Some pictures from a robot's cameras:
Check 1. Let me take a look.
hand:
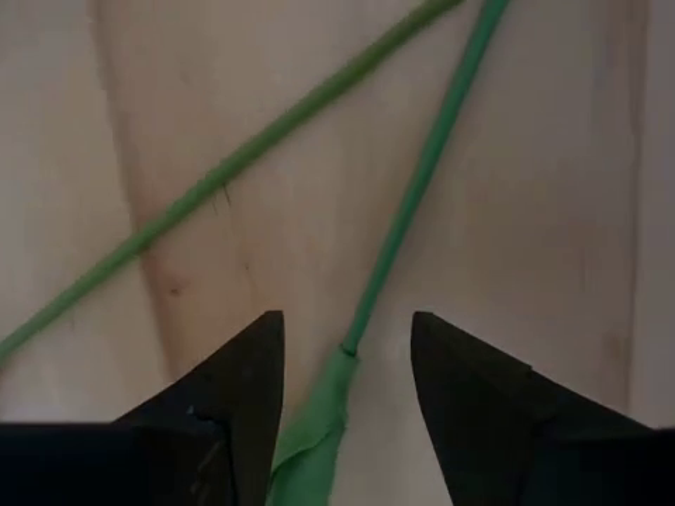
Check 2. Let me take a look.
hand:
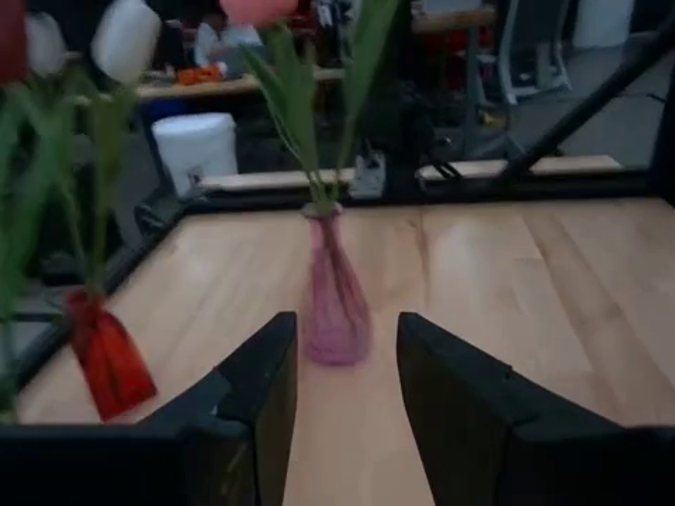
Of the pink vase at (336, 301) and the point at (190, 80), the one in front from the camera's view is the pink vase at (336, 301).
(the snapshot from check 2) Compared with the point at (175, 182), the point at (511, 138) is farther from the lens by 42.4 centimetres.
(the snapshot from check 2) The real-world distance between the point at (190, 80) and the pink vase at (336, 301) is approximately 277.8 centimetres.
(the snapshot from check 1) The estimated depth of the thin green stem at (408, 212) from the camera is 12.3 centimetres.
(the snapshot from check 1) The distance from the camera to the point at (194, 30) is 11.7 centimetres.
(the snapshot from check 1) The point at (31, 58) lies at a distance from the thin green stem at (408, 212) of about 11.3 centimetres.
